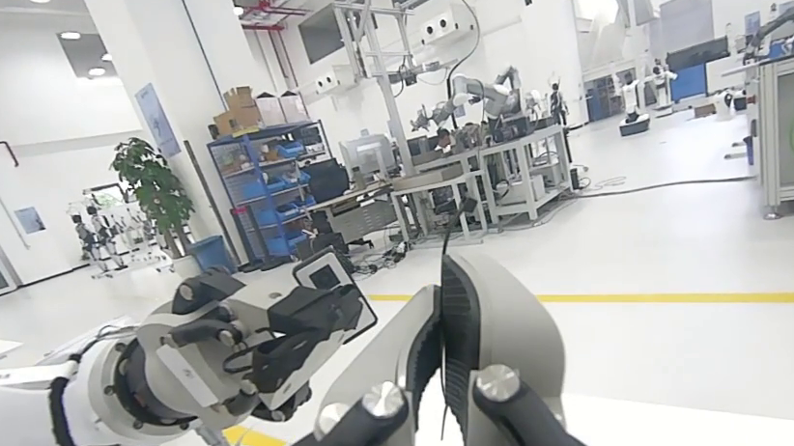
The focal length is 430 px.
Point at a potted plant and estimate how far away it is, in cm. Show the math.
Location: (141, 168)
Edges: (123, 142), (183, 230)
Size in the image = sqrt((183 - 123)**2 + (230 - 142)**2) = 107 px
Real size ~ 100.9 cm
Depth = focal length * real size / size in the image = 430 * 100.9 / 107 = 405.5 cm
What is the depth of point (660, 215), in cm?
313.6
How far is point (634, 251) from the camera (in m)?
2.683
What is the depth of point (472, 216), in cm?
411.3
